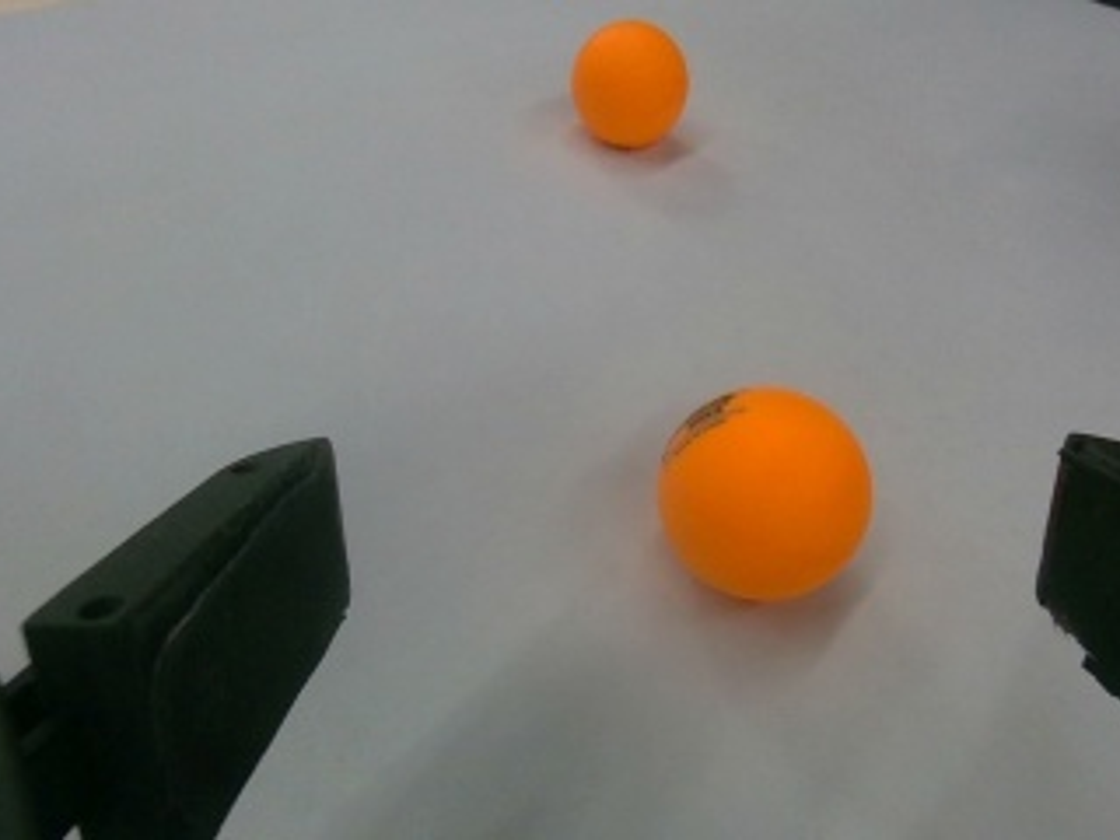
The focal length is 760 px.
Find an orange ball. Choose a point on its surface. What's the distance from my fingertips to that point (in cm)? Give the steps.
Where the fingertips would meet: at (681, 470), depth ~ 11.4 cm
Orange ball: at (628, 78), depth ~ 24.5 cm
Ahead = object depth - fingertip depth = 24.5 - 11.4 = 13.1 cm
Right of the fingertips ~ -0.6 cm
Down from the fingertips ~ -11.8 cm
Total distance = sqrt(ahead**2 + right**2 + down**2) = sqrt(13.1**2 + (-0.6)**2 + (-11.8)**2) = 17.6 cm
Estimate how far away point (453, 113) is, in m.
0.272
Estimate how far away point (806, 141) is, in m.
0.287
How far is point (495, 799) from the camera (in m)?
0.125
